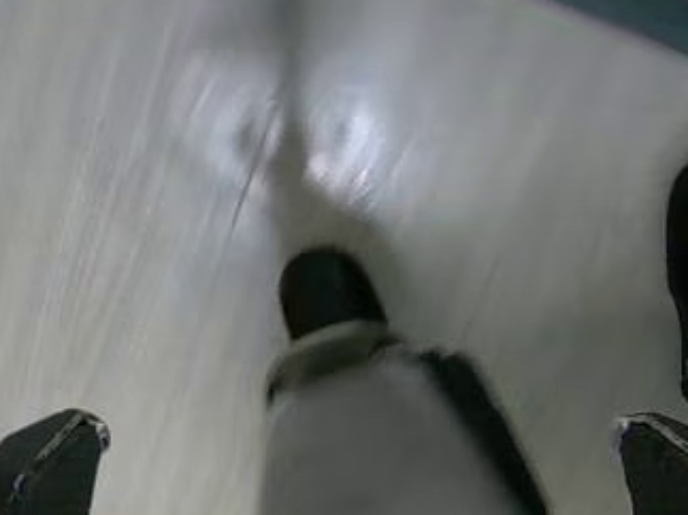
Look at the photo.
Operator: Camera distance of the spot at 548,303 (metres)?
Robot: 0.644 meters
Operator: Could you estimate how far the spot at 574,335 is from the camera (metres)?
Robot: 0.655 meters
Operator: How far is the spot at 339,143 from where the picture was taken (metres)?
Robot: 0.612 meters
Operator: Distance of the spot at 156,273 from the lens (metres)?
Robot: 0.614 meters
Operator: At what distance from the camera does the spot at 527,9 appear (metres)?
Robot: 0.606 meters
